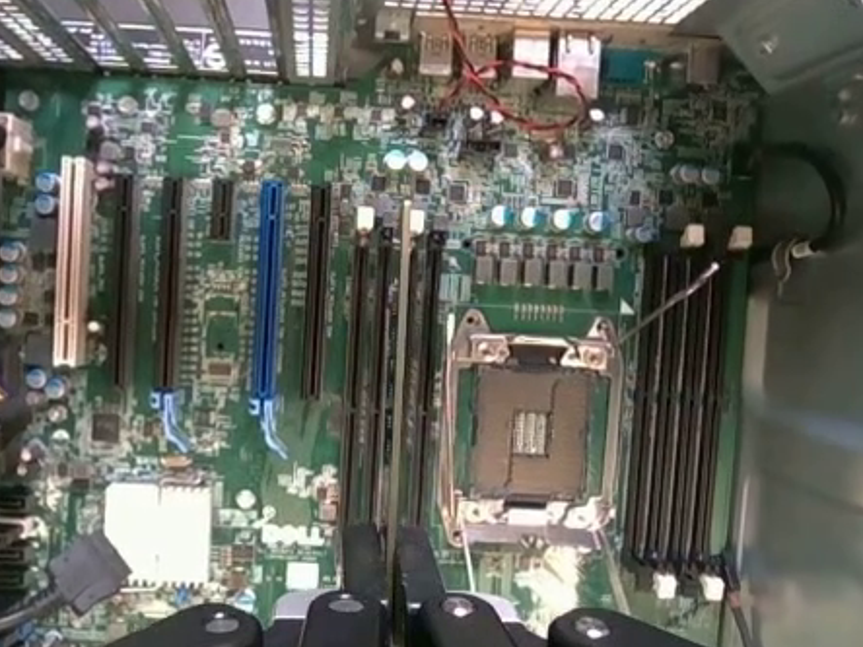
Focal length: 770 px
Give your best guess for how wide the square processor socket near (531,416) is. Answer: Around 49 millimeters
